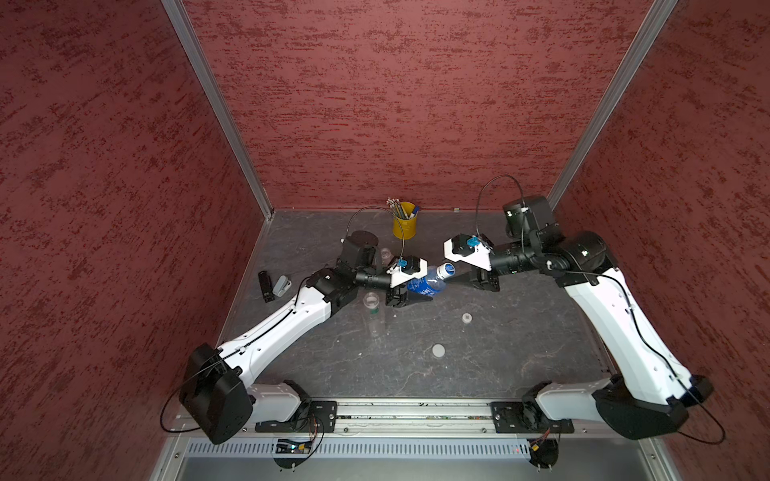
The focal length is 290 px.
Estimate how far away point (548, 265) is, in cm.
43.6
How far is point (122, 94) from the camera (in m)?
0.60
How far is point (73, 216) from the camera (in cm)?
51.0
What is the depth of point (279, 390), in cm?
61.0
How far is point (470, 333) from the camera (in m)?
0.90
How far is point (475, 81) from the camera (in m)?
0.85
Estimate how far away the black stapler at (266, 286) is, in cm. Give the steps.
True span ≈ 11.2 cm
Endpoints: (262, 270), (270, 302)
Span in the image = √((270 - 262)² + (302 - 270)²) = 33 px
Depth = focal length · true span / span in the image = 290 · 11.2 / 33 = 98.4 cm
